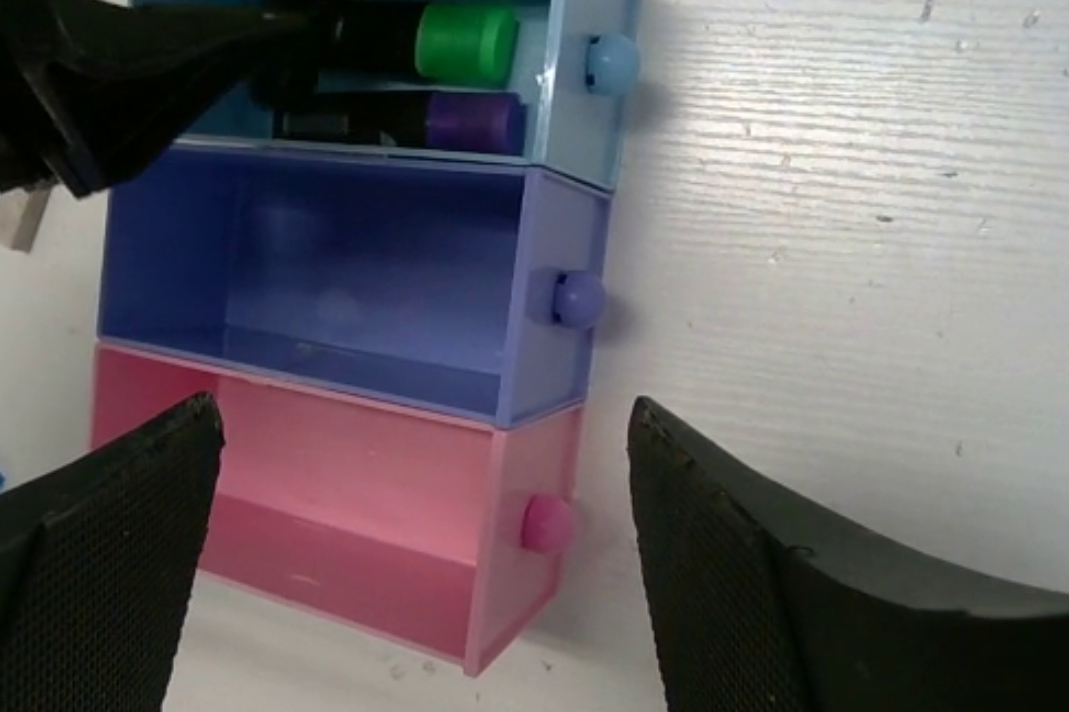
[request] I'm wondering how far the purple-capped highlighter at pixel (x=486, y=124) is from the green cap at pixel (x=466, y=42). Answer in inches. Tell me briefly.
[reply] 1.2 inches
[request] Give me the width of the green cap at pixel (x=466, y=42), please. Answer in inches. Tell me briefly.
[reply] Roughly 1.4 inches.
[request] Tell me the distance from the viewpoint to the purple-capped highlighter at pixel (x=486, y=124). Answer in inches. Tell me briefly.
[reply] It's 11.9 inches away.
